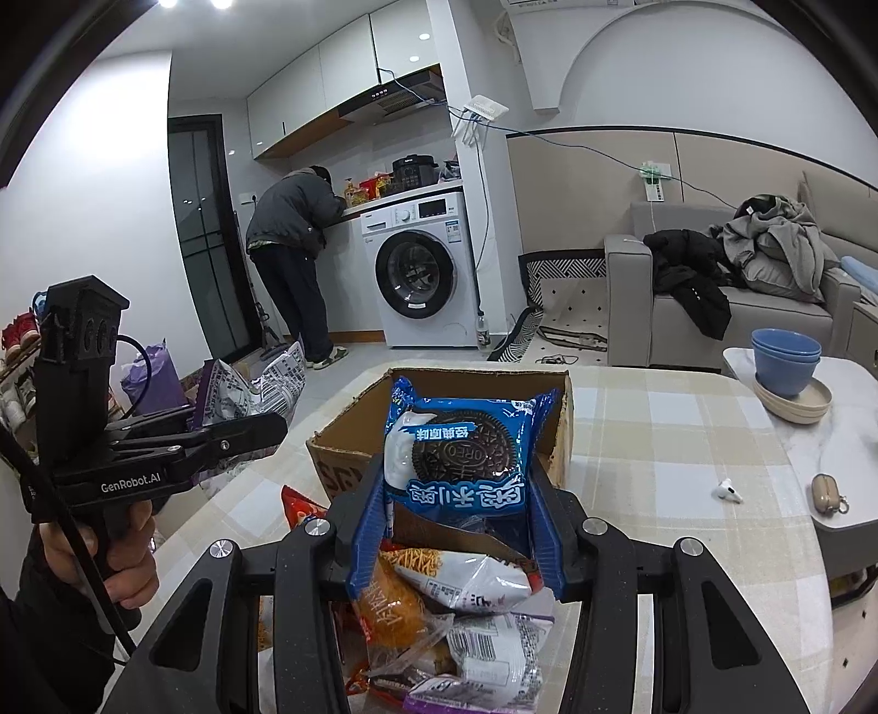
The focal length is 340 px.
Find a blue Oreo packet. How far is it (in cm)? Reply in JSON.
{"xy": [455, 457], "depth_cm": 10.4}
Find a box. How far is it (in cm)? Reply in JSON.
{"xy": [345, 452], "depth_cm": 24.4}
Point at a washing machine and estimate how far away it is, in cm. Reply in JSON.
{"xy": [418, 251], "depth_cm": 227.9}
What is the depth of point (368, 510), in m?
0.085
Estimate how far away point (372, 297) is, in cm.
256.9
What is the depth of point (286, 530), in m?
0.322
